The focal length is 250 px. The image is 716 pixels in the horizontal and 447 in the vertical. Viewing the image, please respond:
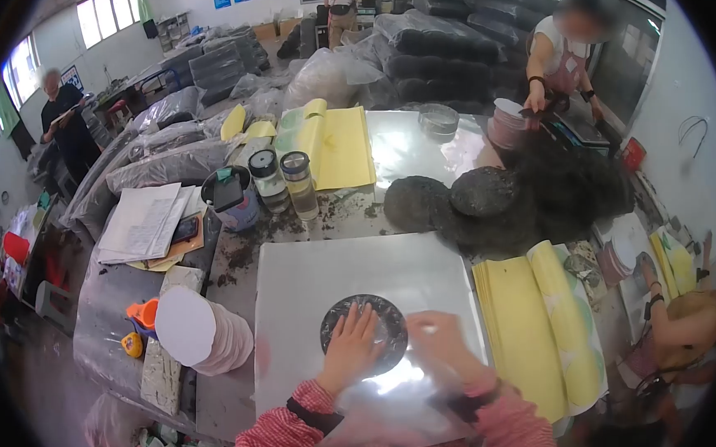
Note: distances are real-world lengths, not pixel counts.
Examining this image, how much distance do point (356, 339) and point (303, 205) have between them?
363 mm

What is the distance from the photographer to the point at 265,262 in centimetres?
59.8

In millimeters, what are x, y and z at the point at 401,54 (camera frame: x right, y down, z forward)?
(296, -1164, 1441)

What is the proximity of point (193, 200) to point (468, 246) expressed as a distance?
85.7cm

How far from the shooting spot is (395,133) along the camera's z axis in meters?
0.902

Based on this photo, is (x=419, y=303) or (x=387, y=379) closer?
(x=419, y=303)

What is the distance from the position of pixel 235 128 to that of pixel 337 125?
1.303 ft

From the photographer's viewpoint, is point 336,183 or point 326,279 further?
point 336,183

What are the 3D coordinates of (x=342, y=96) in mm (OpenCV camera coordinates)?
(-116, -975, 1772)

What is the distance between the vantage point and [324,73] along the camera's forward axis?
5.325 ft

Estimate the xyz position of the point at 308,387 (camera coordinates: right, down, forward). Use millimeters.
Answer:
(-81, 269, 347)

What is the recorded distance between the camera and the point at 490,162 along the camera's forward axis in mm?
865

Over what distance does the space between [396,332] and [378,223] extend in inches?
11.99

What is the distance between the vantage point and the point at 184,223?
25.08 inches

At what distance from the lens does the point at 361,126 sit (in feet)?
3.015

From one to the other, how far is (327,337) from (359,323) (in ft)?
0.229

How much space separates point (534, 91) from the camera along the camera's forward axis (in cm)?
59.2

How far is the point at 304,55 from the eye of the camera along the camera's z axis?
10.092 ft

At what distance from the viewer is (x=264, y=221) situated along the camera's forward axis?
0.690 m

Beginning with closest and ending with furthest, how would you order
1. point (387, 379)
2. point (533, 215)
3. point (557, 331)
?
point (557, 331) < point (533, 215) < point (387, 379)

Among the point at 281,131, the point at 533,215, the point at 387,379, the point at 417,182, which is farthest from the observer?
the point at 281,131

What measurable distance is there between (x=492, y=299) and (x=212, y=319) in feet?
1.950
